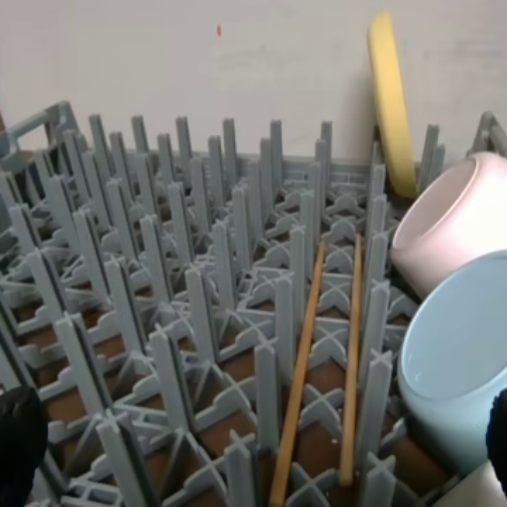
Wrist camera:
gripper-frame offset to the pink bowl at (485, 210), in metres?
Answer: right: 0.134 m / down: 0.024 m / forward: 0.185 m
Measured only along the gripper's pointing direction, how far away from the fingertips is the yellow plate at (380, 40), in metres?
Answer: 0.363 m
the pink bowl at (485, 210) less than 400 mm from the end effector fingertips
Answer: yep
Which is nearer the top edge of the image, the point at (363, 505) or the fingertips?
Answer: the fingertips
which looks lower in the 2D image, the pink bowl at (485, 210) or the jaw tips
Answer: the jaw tips
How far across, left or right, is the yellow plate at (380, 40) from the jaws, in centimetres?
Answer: right: 10.3 cm
